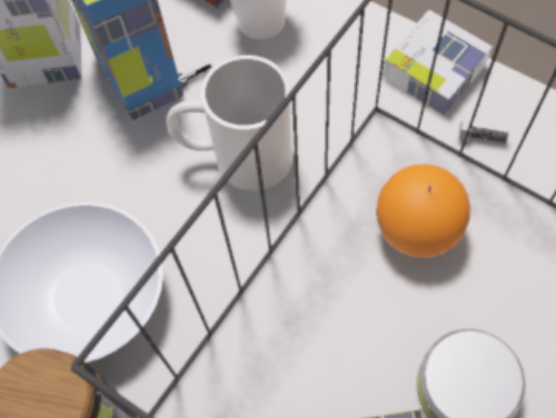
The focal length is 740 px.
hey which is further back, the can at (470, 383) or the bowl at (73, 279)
The bowl is farther.
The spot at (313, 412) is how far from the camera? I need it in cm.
It's about 60.8 cm away.
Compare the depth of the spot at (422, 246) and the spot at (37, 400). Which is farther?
The spot at (422, 246) is the more distant one.
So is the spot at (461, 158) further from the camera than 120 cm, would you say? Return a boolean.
False
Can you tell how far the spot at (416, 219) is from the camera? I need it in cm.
The spot at (416, 219) sits about 60.6 cm away.
